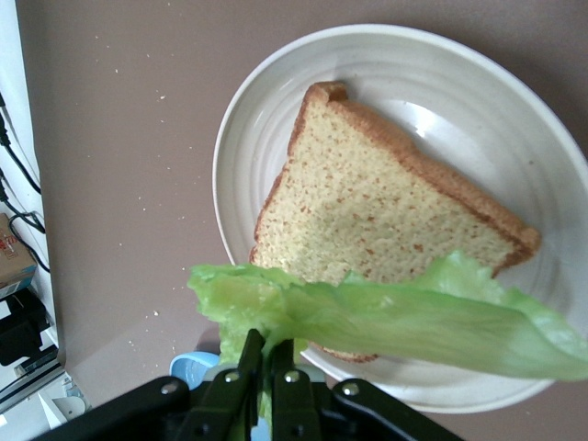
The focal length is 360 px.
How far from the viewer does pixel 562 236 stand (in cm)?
13.6

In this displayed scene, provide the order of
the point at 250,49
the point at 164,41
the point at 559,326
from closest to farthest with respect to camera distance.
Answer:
the point at 559,326 → the point at 250,49 → the point at 164,41

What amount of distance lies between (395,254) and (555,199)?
0.067 m

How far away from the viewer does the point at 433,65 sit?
13.7 cm

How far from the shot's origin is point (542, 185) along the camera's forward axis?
0.443 ft

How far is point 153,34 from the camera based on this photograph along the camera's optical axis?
246 mm

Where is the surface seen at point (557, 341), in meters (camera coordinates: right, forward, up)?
(0.096, 0.129, -0.044)

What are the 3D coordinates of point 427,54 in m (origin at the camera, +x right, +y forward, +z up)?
(0.049, 0.132, 0.063)

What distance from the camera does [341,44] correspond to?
5.77 inches

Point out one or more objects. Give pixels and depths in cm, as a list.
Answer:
- bread slice (367, 230): 17.2 cm
- leaf (413, 317): 14.1 cm

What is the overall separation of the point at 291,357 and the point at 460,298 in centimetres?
7.0

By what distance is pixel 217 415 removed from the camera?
9.1 cm

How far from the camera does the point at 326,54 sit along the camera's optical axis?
156mm

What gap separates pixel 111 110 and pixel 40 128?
18.4cm

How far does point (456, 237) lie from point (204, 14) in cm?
19.1

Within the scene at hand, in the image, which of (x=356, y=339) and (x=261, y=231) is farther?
(x=261, y=231)

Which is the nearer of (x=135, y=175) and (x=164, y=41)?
(x=164, y=41)

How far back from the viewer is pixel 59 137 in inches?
16.10
